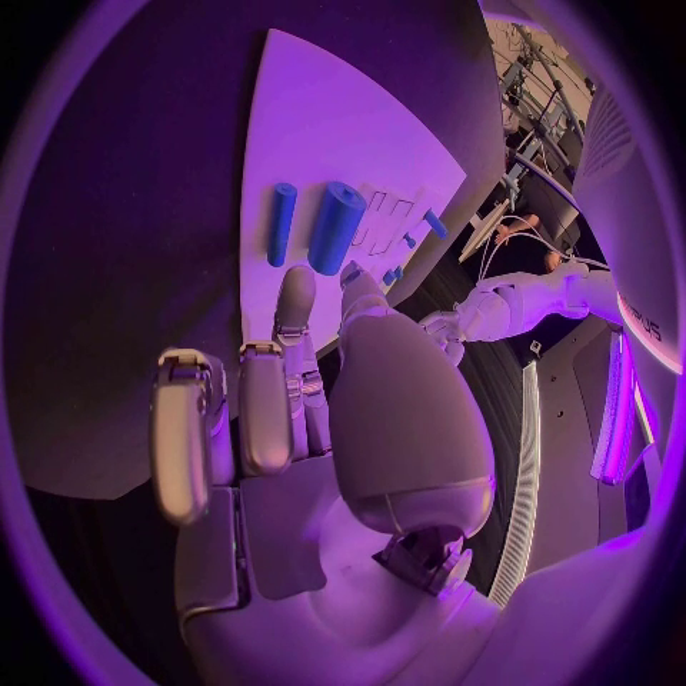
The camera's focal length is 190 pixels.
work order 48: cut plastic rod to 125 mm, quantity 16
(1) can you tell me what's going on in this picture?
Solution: a robot hand reaches toward a white board with blue cylindrical pegs on it, under purple light, with another robot arm and some clutter off to the right.
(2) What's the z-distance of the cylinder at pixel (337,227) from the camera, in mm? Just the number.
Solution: 129
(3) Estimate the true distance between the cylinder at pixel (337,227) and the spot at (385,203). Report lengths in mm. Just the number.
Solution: 68
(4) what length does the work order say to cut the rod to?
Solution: 125 mm
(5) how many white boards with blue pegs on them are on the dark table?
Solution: just one
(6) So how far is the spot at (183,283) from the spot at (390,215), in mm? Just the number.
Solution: 190
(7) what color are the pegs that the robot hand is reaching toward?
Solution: blue
